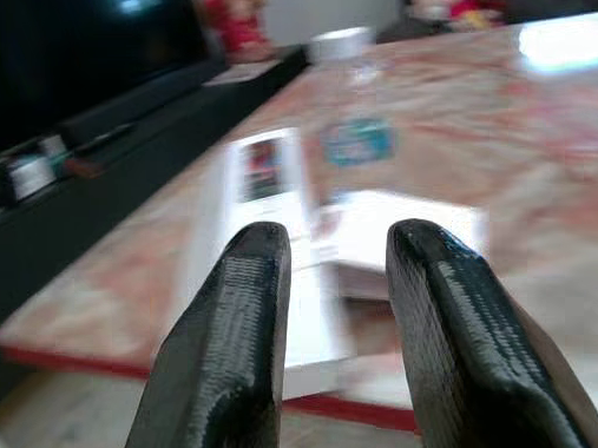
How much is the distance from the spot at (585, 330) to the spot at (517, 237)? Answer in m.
0.089 meters
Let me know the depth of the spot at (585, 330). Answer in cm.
23.7 centimeters
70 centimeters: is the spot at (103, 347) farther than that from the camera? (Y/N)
N
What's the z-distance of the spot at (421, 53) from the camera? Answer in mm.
830 millimeters
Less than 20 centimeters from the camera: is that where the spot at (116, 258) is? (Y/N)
N
